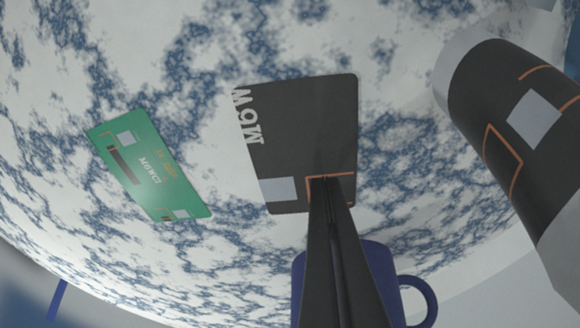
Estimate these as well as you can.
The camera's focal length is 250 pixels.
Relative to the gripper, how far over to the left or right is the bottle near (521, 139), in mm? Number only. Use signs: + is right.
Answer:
+45
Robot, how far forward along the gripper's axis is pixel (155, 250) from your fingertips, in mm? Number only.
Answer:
14
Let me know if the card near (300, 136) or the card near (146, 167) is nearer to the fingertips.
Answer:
card near (300, 136)
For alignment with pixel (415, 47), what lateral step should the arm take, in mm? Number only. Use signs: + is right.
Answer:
+35
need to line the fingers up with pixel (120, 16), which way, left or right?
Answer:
left
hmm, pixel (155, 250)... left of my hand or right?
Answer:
left
